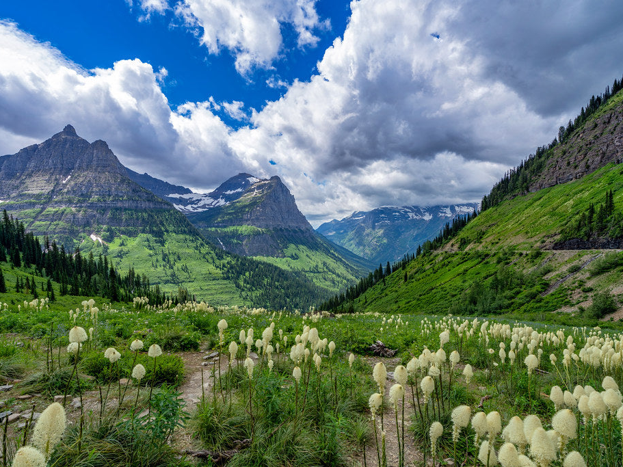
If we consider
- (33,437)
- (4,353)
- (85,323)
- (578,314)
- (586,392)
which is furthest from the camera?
(578,314)

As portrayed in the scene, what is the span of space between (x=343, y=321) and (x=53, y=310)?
23.6 m

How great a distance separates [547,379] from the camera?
31.5 feet

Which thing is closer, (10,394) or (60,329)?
(10,394)

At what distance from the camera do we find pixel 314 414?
6190 millimetres

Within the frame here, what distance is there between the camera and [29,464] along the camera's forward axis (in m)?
2.10

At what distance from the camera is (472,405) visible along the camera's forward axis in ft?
24.6

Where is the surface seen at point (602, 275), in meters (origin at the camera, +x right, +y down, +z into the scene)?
(53.58, 7.77, 53.77)

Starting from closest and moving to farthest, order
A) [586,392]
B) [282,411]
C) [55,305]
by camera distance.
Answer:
[586,392] < [282,411] < [55,305]

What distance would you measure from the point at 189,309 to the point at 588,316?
53.9 m

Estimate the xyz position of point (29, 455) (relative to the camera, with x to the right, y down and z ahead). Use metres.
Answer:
(-2.14, 1.68, 2.09)

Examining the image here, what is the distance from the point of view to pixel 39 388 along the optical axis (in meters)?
6.74

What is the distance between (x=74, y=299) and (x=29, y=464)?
62207mm

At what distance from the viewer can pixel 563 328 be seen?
70.4 ft

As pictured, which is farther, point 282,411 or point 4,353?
point 4,353

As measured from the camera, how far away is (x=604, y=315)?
41170 millimetres

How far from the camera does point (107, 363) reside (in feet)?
26.4

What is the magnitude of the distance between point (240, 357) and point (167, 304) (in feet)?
70.5

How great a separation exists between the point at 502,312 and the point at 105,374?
67.2 meters

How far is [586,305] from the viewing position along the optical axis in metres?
46.6

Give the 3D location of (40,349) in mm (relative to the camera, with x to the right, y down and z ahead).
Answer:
(-9984, 4264, 10176)

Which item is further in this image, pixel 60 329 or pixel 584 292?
pixel 584 292

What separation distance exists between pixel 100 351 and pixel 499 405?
12.2 metres
